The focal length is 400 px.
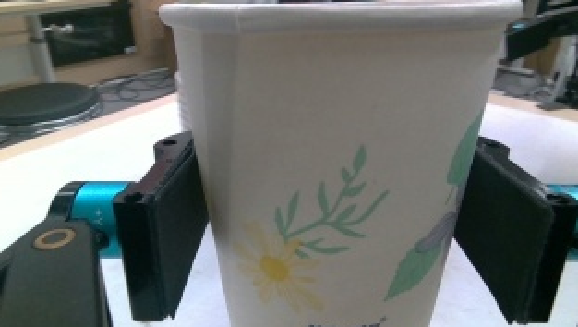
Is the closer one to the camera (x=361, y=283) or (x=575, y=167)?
(x=361, y=283)

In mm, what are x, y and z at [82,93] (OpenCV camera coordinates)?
(-580, -197, 1112)

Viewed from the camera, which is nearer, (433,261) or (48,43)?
(433,261)

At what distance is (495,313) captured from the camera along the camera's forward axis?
0.716ft

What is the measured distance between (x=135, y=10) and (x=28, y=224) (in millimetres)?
2513

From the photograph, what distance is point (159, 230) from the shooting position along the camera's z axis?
71 millimetres

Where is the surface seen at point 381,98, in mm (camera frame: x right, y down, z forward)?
(14, -9, 58)

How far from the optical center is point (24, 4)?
1.192m

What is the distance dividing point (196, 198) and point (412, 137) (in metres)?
0.048

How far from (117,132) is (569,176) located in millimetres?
444

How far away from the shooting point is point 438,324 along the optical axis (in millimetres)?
211

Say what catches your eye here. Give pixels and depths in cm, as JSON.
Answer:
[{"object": "cup", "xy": [333, 119], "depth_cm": 5.9}]

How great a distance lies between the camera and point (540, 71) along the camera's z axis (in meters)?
2.937

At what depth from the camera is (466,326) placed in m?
0.210

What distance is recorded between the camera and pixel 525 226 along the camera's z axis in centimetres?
7.0

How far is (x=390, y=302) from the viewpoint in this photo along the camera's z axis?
80mm

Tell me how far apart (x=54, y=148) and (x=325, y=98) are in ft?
1.293

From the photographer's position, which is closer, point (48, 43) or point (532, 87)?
point (48, 43)
